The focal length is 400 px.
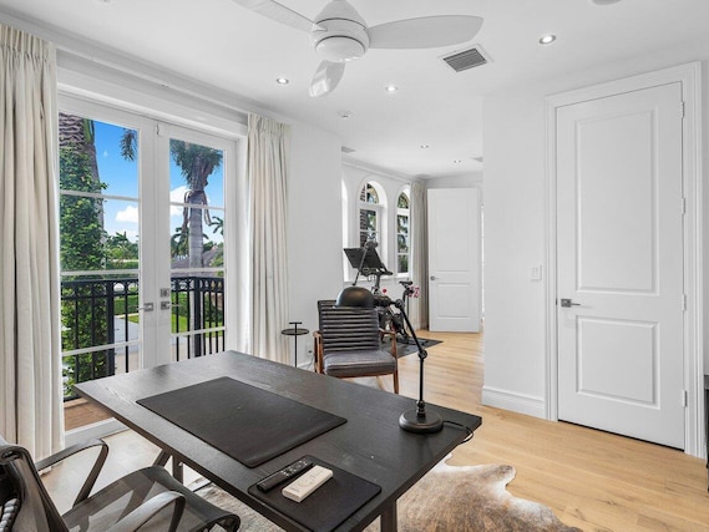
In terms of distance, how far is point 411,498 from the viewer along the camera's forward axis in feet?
6.75

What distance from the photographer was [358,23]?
5.45 feet

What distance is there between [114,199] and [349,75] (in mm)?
1926

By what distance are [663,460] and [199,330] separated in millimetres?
3439

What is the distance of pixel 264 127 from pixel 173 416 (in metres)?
2.82

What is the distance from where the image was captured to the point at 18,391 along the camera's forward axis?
225cm

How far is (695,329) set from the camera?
2443 mm

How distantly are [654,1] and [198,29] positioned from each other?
255 centimetres

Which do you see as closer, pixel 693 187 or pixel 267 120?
pixel 693 187

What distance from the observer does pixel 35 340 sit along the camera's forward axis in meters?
2.31

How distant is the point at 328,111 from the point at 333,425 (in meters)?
3.10

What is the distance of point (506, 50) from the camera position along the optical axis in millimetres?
2570

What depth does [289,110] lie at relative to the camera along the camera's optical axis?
3741mm

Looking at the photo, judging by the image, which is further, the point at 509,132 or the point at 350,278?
the point at 350,278

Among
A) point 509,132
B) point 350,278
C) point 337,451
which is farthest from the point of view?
point 350,278

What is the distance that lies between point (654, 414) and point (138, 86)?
13.8 feet

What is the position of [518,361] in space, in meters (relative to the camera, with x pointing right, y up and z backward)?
(1.33, -0.77, -3.17)

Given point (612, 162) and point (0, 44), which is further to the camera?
point (612, 162)

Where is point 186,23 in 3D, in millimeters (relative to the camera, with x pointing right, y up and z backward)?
(-973, 1410, -2344)

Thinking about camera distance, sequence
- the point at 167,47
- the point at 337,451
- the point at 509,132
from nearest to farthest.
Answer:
the point at 337,451 < the point at 167,47 < the point at 509,132

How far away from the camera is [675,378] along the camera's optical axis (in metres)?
2.53

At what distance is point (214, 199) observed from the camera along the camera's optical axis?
3516 mm

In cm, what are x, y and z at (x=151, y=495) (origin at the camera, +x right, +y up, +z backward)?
(-69, -78, -138)
